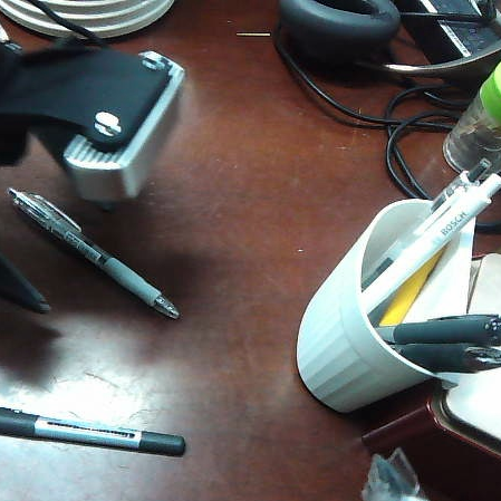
Forward distance along the tool axis, fingertips to the black-and-silver pen at <55, 427>?
4.9 in.
Can you see if the black-and-silver pen at <55, 427> is left of the fingertips? (yes/no)
Yes.
Is the white ribbed pen holder at <355, 335> less than 9 in from the gripper's fingertips? (yes/no)
Yes.
